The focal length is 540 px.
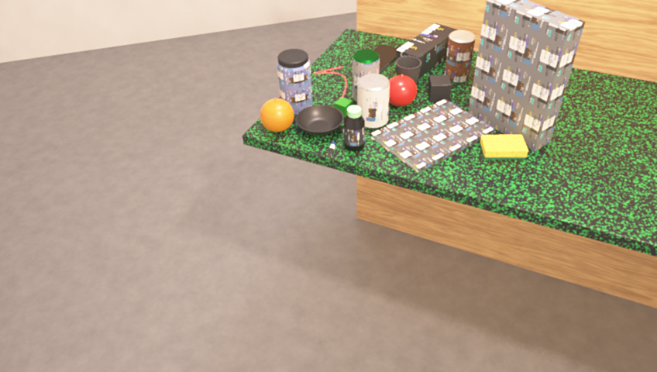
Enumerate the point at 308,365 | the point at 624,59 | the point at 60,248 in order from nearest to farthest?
1. the point at 624,59
2. the point at 308,365
3. the point at 60,248

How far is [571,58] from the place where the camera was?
1.079m

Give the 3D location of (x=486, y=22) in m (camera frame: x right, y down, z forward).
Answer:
(0.339, -0.351, 1.161)

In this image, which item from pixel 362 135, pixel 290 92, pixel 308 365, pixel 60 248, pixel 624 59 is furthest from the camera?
pixel 60 248

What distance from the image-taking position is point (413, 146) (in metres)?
1.208

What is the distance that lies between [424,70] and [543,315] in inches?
42.71

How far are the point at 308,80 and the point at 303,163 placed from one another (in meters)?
1.408

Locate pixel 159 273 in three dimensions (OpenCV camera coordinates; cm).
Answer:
(-68.4, 35.7, 219.3)

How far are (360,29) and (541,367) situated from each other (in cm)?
129.3

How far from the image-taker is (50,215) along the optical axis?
2479 millimetres

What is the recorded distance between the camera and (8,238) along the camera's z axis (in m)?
2.376

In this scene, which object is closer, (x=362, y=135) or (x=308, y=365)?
(x=362, y=135)

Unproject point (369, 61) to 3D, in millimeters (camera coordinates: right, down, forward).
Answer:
(97, -297, 1290)

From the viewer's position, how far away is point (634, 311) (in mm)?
1980

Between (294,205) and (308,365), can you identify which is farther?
(294,205)

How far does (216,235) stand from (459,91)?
133.4cm

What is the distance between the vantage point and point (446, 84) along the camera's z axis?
4.372 feet

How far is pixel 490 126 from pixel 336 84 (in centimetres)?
42.5

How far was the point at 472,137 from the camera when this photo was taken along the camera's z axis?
1.227 m

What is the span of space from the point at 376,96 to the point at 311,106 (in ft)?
0.575

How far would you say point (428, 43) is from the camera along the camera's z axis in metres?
1.462

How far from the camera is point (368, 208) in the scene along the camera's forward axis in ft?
7.640

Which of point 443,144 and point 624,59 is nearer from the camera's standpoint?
point 443,144
